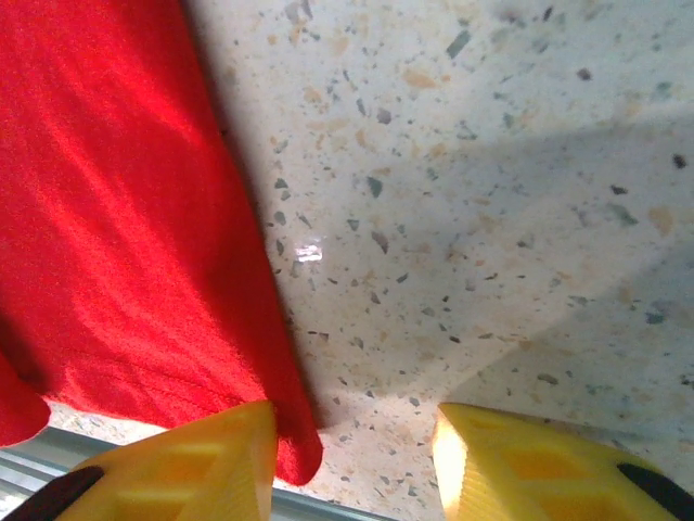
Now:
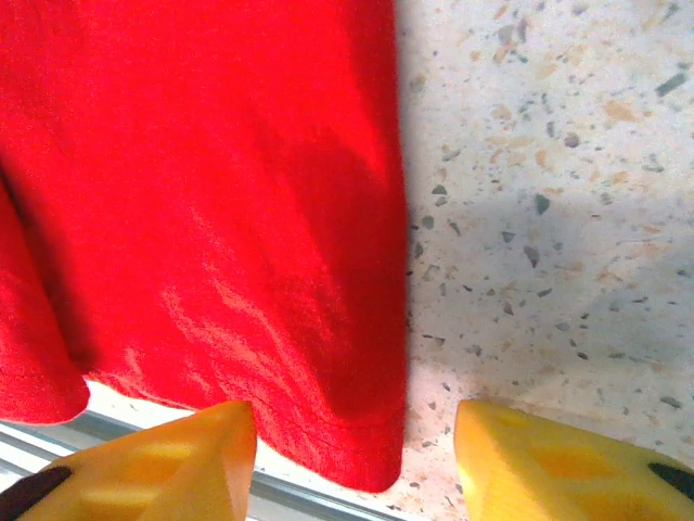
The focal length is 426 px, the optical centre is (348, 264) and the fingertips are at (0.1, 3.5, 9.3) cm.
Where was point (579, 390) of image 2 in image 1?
[461, 374]
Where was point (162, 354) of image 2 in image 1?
[92, 367]
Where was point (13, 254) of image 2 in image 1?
out of view
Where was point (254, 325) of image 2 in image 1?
[153, 327]
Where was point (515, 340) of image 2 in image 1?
[390, 329]
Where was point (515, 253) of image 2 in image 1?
[365, 240]
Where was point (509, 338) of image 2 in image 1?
[383, 327]
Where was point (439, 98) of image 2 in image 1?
[253, 88]
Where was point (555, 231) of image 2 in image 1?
[395, 214]
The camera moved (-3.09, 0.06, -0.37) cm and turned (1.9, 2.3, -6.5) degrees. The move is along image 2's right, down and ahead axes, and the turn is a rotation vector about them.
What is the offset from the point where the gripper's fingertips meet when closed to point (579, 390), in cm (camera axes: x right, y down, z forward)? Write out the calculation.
In image 1: (461, 374)
Lens distortion: small
With the camera's turn undone = (461, 374) rotated by (-1.9, -2.3, 6.5) degrees = (430, 399)
Shift in x = 430 − 579 = -149 px
Pixels from centre = 430 − 348 = 82 px
Depth = (focal length × move right − pixels from centre × move ahead) ÷ shift = (426 × (-3.09) − 82 × (-0.37)) ÷ (-149) = (-1316.34 − (-30.34)) ÷ (-149) = -1286 ÷ (-149) = 8.6 cm
Right of the camera = (x − centre x) × depth ÷ focal length = (579 − 348) × 8.6 ÷ 426 = 4.7 cm
Down from the camera = (y − centre y) × depth ÷ focal length = (390 − 264) × 8.6 ÷ 426 = 2.5 cm
Offset = (right, down, depth) − fingertips = (4.7, 2.5, 8.6) − (0.1, 3.5, 9.3) = (4.6, -1.0, -0.7) cm
Between the fingers? maybe
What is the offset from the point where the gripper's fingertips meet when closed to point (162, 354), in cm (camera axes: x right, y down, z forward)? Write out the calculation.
In image 1: (92, 367)
Lens distortion: small
With the camera's turn undone = (92, 367) rotated by (-1.9, -2.3, 6.5) degrees = (55, 353)
Shift in x = 55 − 162 = -107 px
Pixels from centre = 55 − 348 = -293 px
Depth = (focal length × move right − pixels from centre × move ahead) ÷ shift = (426 × (-3.09) − (-293) × (-0.37)) ÷ (-107) = (-1316.34 − 108.41) ÷ (-107) = -1424.75 ÷ (-107) = 13.3 cm
Right of the camera = (x − centre x) × depth ÷ focal length = (162 − 348) × 13.3 ÷ 426 = -5.8 cm
Down from the camera = (y − centre y) × depth ÷ focal length = (354 − 264) × 13.3 ÷ 426 = 2.8 cm
Offset = (right, down, depth) − fingertips = (-5.8, 2.8, 13.3) − (0.1, 3.5, 9.3) = (-5.9, -0.7, 4.0) cm
Between the fingers? no
